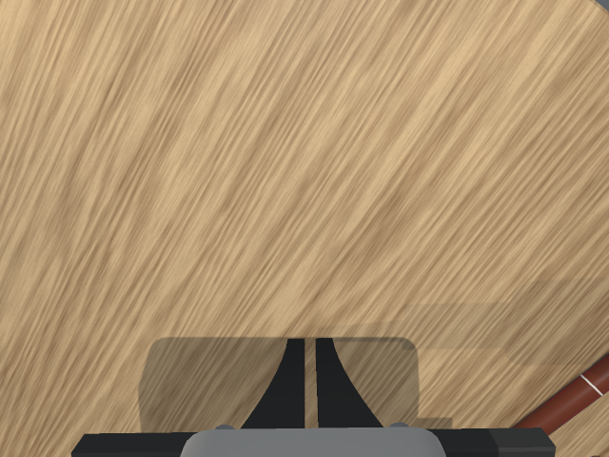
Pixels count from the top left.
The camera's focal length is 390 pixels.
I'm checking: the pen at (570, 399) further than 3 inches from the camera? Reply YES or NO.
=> YES
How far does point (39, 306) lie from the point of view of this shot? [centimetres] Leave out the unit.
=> 13.0
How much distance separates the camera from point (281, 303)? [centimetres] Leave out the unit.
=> 13.0
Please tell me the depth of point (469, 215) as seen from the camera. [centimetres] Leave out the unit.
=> 12.2
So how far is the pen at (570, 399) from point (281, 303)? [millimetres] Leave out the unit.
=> 103
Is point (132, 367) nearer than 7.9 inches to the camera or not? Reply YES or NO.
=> YES
